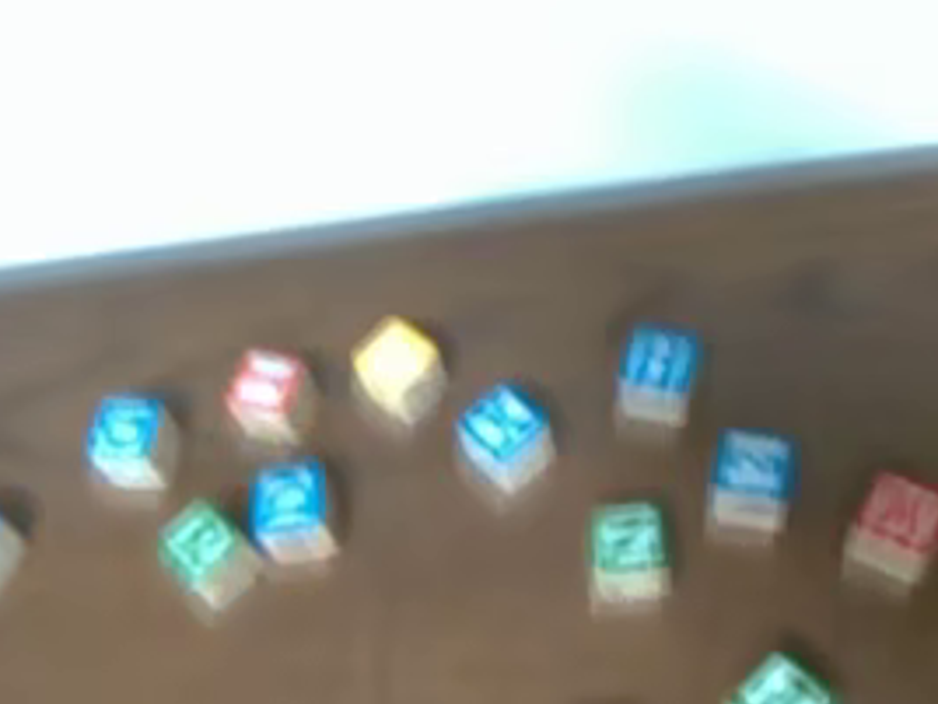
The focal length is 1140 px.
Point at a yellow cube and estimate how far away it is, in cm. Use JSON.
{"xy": [397, 355], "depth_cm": 53.0}
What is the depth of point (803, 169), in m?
0.598
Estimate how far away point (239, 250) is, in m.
0.615
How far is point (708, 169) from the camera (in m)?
0.602
